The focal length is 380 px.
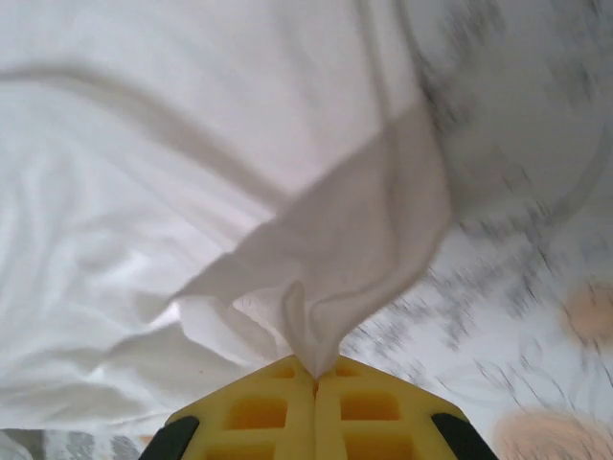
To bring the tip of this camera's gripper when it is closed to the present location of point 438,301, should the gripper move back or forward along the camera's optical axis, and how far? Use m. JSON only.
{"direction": "forward", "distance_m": 0.049}

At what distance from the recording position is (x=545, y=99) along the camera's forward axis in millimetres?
114

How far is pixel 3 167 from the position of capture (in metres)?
0.280

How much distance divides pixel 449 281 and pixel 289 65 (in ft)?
0.360

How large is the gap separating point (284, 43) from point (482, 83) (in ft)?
0.272

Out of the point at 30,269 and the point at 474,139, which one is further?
the point at 30,269

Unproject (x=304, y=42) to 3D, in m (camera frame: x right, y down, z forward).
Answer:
(-0.002, -0.077, 0.154)

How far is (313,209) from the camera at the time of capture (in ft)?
0.532

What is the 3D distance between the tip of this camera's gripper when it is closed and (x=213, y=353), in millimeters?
132

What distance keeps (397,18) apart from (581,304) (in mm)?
114

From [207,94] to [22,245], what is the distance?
0.220 metres

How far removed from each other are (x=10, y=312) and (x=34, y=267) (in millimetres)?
62

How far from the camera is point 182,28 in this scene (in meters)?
0.188

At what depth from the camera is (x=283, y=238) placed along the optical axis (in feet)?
0.561

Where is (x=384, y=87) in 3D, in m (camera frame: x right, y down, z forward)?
(0.028, -0.053, 0.139)

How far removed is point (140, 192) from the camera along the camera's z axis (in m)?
0.215

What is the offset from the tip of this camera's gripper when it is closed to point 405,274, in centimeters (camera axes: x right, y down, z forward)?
(3.6, -1.8, 5.0)

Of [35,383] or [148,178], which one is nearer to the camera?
[148,178]

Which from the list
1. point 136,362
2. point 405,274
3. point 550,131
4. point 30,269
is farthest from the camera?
point 30,269

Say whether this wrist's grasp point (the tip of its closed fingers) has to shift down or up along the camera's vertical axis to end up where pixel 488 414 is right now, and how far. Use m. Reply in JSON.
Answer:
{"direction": "down", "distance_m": 0.034}

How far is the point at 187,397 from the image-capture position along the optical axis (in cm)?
22.2

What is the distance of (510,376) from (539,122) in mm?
87

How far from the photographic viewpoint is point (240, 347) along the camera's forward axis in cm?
19.5

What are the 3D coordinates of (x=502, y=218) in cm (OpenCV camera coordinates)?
(6.5, -0.4, 12.6)

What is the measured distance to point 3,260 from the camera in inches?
12.10

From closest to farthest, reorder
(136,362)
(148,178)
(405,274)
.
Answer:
(405,274) < (148,178) < (136,362)

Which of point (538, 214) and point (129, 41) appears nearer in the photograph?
point (538, 214)
